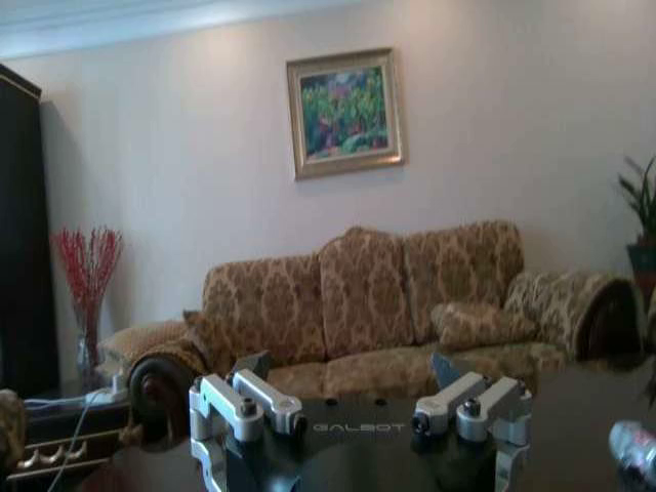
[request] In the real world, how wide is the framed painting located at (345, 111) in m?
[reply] 0.79 metres
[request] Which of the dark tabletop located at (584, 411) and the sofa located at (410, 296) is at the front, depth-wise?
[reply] The dark tabletop
